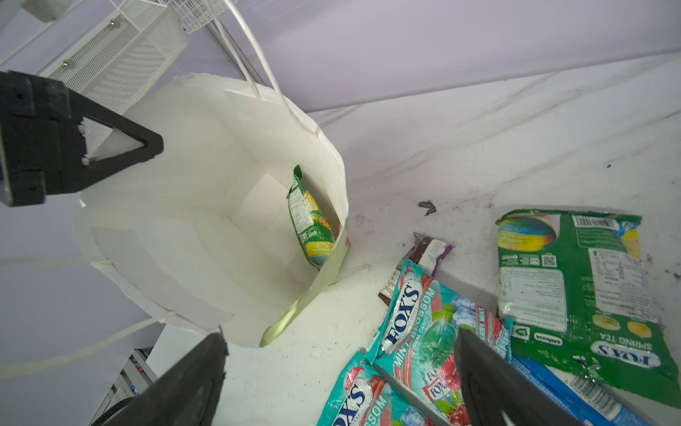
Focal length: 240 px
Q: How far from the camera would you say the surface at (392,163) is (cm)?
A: Estimated at 48.3 centimeters.
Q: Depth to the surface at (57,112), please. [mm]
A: Roughly 145 millimeters.
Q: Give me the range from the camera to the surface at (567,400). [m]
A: I'd estimate 0.222 meters.
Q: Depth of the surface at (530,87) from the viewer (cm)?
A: 42.2 centimeters, roughly.
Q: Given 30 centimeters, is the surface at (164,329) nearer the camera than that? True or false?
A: false
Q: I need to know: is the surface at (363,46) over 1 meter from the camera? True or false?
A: false
